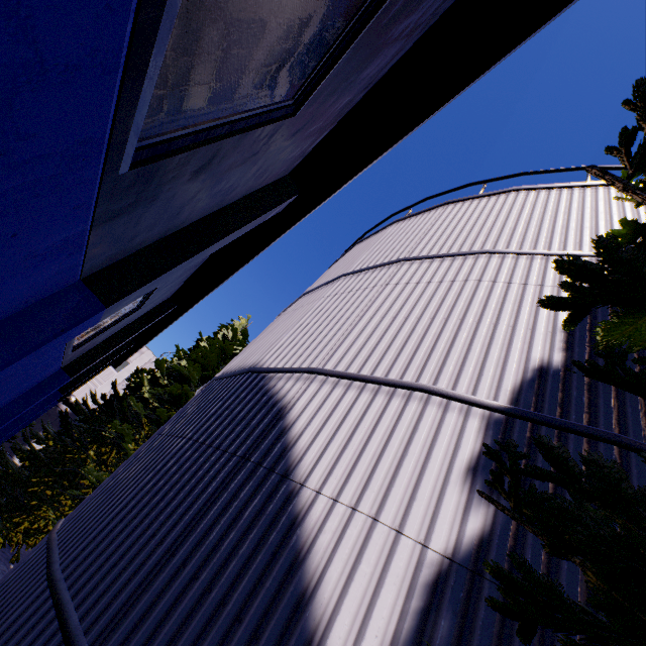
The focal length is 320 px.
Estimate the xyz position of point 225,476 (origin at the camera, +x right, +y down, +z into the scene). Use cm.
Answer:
(-100, 157, 330)

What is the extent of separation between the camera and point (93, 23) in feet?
4.86

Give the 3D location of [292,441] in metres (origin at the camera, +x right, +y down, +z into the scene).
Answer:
(-0.32, 1.23, 3.36)

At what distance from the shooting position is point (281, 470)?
10.2ft

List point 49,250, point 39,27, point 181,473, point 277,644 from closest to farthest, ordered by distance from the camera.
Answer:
point 39,27 → point 277,644 → point 49,250 → point 181,473

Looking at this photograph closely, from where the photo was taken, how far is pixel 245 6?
220 cm

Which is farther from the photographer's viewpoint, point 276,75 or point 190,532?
point 276,75

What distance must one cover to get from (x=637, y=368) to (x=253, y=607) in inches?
149

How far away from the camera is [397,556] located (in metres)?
2.21

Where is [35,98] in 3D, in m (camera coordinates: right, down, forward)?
(-1.44, -1.13, 1.62)

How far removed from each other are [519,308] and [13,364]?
20.5 ft

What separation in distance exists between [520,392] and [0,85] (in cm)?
404

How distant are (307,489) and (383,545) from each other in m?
0.80

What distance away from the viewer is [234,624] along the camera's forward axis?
86.0 inches

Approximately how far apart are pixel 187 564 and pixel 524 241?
19.9 feet

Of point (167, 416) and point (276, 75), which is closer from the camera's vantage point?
point (276, 75)

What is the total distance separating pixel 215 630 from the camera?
2.20 m

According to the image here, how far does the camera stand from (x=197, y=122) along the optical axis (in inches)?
123

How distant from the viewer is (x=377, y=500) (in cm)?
254

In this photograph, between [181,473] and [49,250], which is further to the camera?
[181,473]

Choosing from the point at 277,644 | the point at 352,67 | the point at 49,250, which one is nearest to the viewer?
the point at 277,644

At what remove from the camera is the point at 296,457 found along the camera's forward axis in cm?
317

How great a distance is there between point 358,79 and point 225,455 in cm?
546
